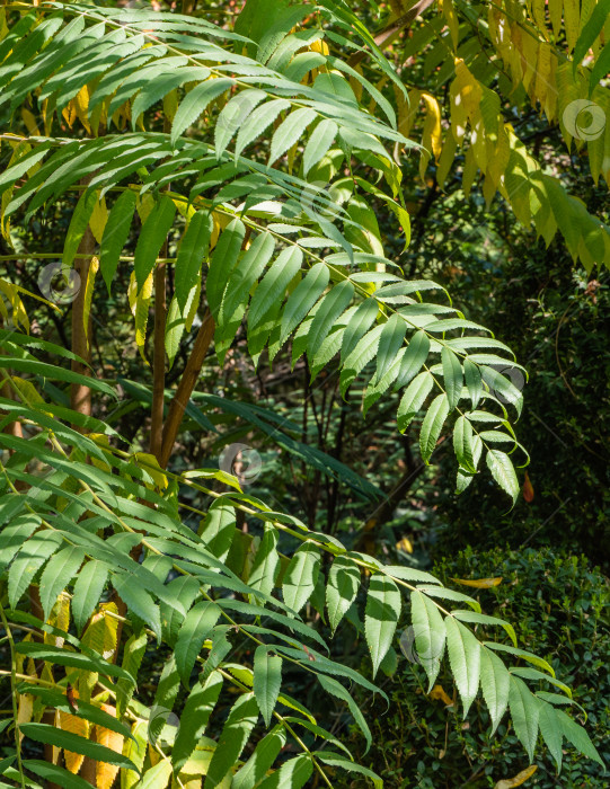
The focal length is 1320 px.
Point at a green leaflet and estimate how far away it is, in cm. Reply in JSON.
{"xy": [71, 659], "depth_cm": 89.8}
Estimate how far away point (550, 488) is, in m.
1.911
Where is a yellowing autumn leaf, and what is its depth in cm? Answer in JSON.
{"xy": [478, 582], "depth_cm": 143.6}
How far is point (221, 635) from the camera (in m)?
0.910
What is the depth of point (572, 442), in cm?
190.0
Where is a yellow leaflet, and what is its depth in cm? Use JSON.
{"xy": [89, 294], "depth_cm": 118.5}
